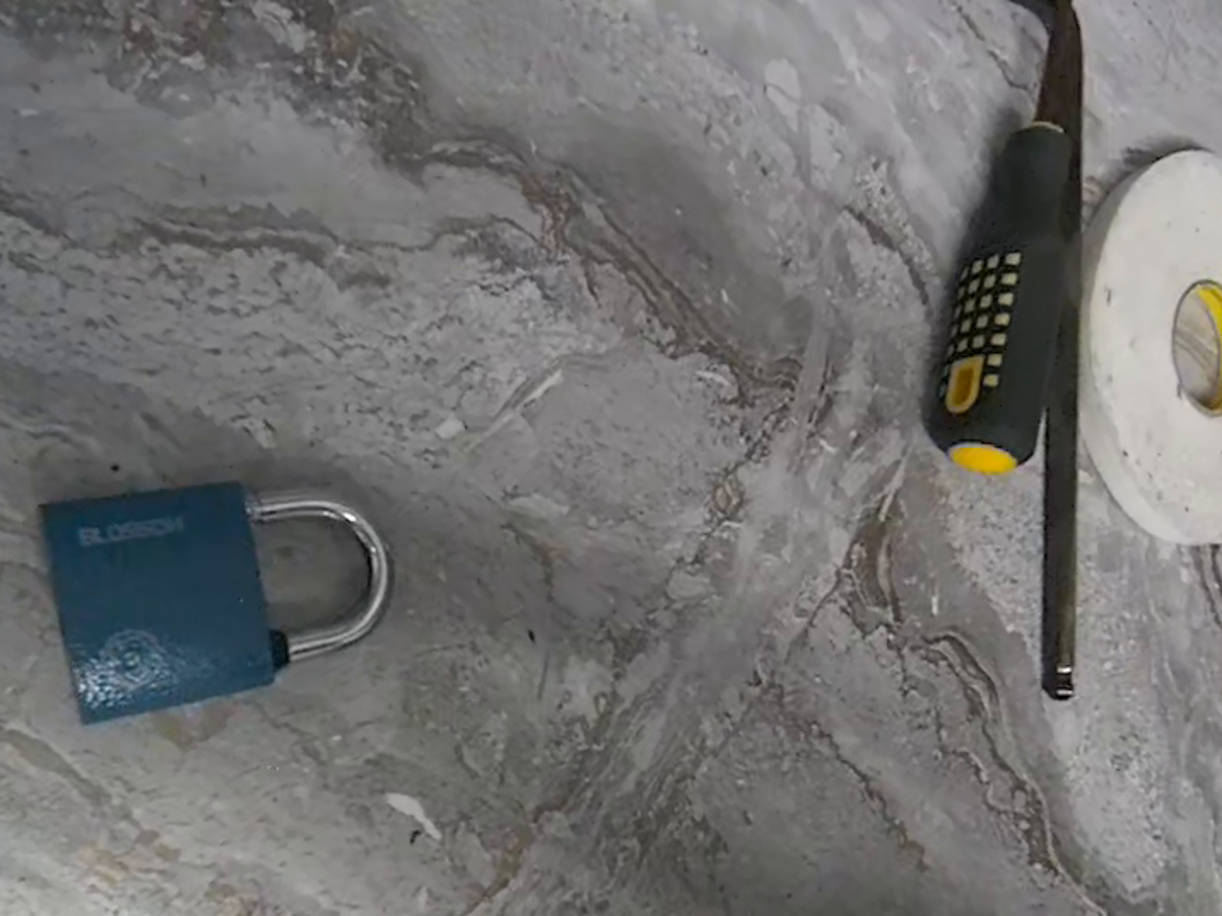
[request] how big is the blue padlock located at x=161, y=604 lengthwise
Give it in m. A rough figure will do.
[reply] Probably 0.06 m.
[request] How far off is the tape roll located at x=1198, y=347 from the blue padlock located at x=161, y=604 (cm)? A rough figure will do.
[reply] Approximately 34 cm.
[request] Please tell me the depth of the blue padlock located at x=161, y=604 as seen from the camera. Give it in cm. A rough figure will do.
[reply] Approximately 21 cm.
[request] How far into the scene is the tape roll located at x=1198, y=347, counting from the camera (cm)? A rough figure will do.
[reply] Its depth is about 39 cm.
